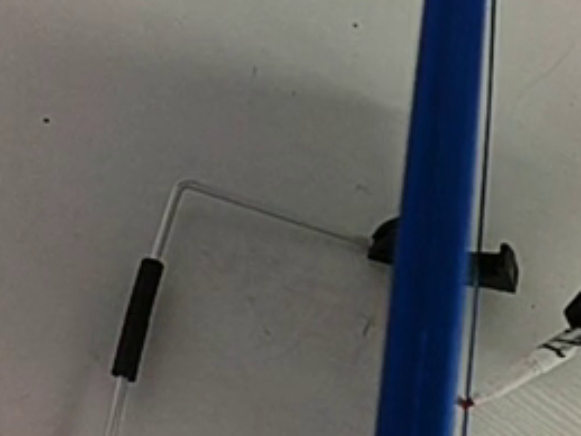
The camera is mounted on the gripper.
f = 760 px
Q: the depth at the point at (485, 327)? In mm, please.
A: 366 mm
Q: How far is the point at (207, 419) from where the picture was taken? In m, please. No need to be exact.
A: 0.32 m
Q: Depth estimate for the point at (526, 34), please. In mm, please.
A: 463 mm
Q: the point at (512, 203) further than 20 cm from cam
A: yes
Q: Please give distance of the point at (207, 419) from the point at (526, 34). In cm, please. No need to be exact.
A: 31 cm
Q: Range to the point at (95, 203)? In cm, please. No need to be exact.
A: 35 cm
